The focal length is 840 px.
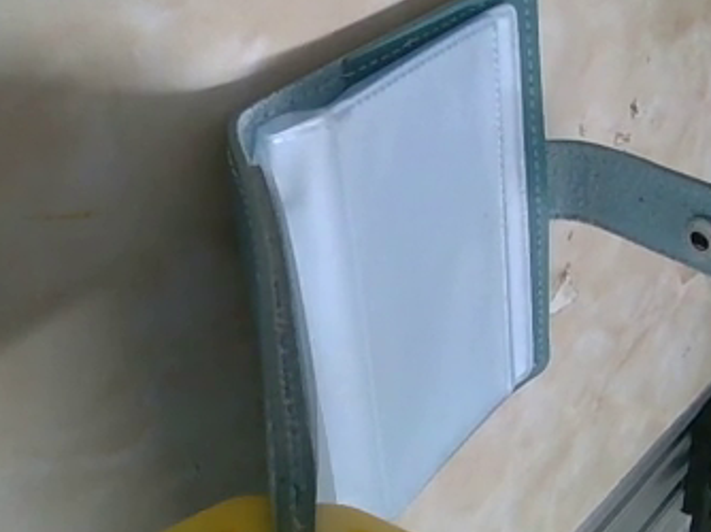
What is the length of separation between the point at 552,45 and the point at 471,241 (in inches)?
2.33

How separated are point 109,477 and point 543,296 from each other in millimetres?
113

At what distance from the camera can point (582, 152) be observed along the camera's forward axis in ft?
0.603

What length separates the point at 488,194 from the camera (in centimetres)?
17.3

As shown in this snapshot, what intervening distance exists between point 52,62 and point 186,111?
0.077 feet

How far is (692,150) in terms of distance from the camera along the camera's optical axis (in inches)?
11.20

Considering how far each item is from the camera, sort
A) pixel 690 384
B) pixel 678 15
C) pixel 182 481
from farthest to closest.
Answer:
pixel 690 384 → pixel 678 15 → pixel 182 481

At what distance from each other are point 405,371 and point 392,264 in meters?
0.024

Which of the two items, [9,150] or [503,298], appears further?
[503,298]

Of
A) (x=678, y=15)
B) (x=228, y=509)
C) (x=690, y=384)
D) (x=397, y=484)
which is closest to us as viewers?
(x=228, y=509)

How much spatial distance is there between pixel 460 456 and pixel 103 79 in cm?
14.3

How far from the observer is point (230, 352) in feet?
0.476

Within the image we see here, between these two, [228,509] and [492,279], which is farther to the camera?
[492,279]

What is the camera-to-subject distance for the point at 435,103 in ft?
0.499

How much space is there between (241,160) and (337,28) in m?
0.035

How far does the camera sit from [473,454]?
223 millimetres

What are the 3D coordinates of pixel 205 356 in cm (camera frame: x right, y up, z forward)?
(-2.6, -1.5, 14.1)

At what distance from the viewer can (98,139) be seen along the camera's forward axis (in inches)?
4.51

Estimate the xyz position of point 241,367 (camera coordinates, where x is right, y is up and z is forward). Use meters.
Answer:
(-0.020, -0.018, 0.148)

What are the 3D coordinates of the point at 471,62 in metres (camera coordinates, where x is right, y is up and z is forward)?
(0.022, 0.038, 0.159)

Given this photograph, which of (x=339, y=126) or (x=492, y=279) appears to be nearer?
(x=339, y=126)

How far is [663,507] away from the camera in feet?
1.188

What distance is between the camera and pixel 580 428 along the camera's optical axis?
27.4 centimetres
